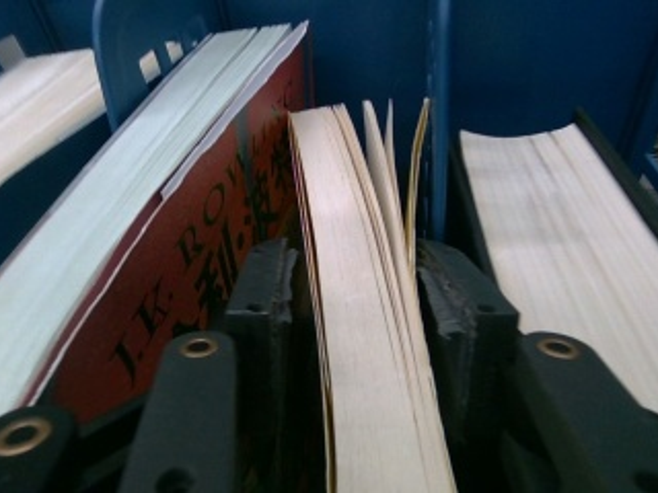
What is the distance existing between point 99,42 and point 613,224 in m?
0.134

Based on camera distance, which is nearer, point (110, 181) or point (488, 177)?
point (110, 181)

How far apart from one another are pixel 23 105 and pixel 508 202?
0.149 metres

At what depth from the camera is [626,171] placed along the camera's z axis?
122 mm

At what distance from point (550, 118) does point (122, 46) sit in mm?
163

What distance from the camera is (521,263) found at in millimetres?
106

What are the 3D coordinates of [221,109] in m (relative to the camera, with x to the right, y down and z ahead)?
(-0.028, -0.036, 0.115)

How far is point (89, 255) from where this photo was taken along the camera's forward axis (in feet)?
0.234

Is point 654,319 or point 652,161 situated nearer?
point 654,319

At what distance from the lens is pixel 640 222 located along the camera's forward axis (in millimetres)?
111

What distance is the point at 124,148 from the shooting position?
103 mm

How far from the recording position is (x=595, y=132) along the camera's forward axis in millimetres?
138

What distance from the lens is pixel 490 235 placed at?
115 millimetres

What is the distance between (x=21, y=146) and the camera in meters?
0.112

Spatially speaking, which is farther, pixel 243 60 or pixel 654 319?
pixel 243 60

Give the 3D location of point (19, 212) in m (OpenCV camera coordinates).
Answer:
(-0.075, -0.008, 0.105)
